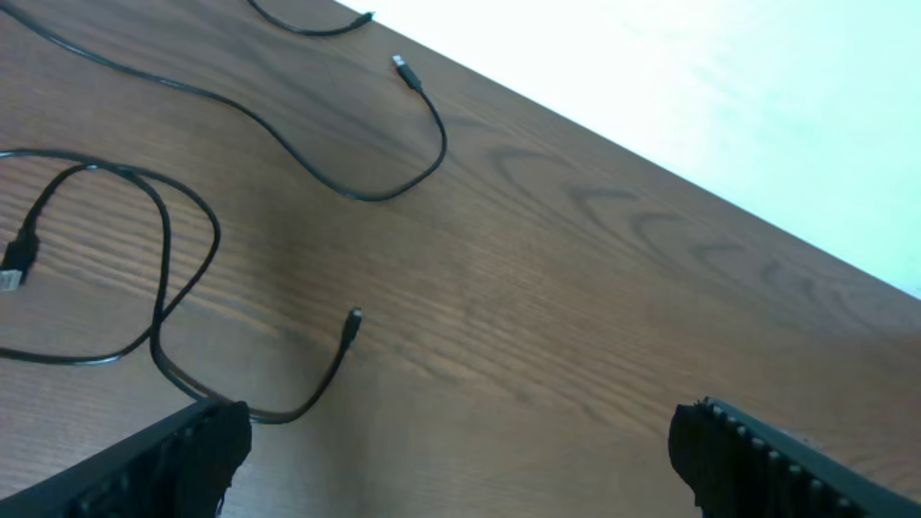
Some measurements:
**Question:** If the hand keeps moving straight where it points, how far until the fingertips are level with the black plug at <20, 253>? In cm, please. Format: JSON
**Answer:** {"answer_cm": 22.2}

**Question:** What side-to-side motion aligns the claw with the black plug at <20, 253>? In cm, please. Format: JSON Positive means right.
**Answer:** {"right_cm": -31.1}

